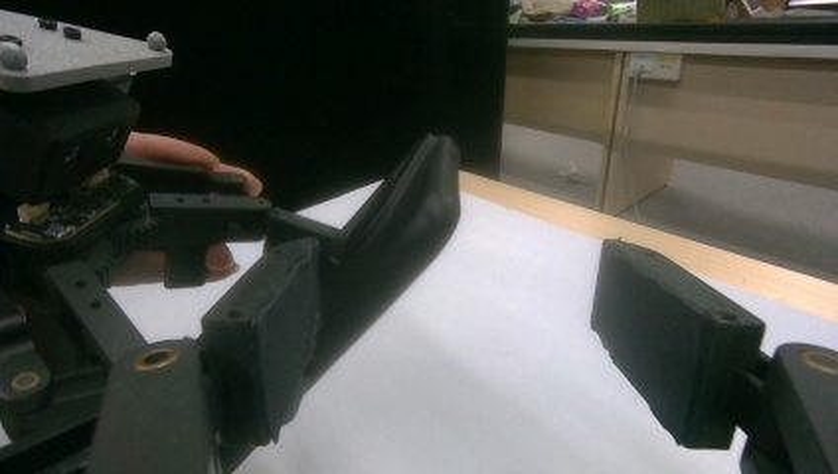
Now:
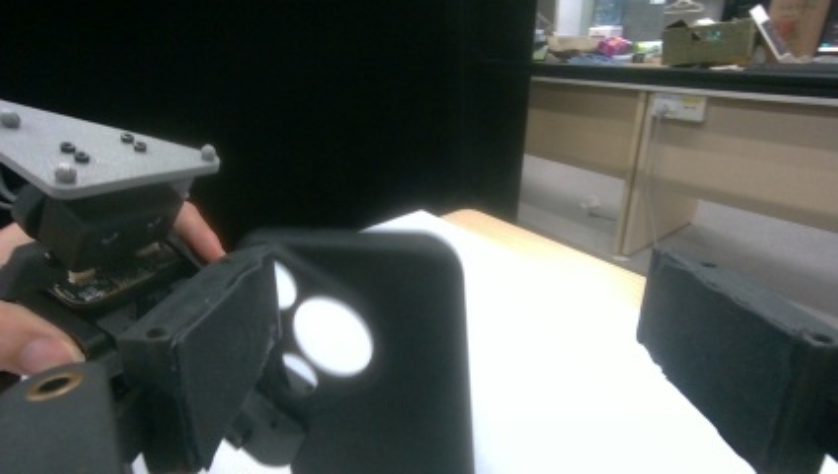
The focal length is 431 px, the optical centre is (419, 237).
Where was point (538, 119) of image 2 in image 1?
[516, 87]
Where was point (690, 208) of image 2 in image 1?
[667, 169]
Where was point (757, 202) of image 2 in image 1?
[732, 158]
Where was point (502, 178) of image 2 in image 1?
[482, 146]
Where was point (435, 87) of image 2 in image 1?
[410, 55]
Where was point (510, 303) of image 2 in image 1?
[503, 253]
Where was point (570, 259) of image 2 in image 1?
[558, 211]
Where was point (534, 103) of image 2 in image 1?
[512, 70]
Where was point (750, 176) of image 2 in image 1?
[724, 133]
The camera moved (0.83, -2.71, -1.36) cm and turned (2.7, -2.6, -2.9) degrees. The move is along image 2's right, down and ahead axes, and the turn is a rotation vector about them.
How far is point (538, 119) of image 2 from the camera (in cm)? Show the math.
In image 1: (516, 87)
Lens distortion: small
Without the rotation = (516, 87) rotated by (-2.7, 2.6, 2.9) degrees = (542, 113)
Disparity in y = 113 − 119 = -6 px, too small to triangulate
Depth by eye ≈ 193.8 cm
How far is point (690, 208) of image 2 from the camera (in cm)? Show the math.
In image 1: (667, 169)
Lens distortion: small
Without the rotation = (667, 169) rotated by (-2.7, 2.6, 2.9) degrees = (695, 201)
Disparity in y = 201 − 208 = -7 px, too small to triangulate
Depth by eye ≈ 200.1 cm
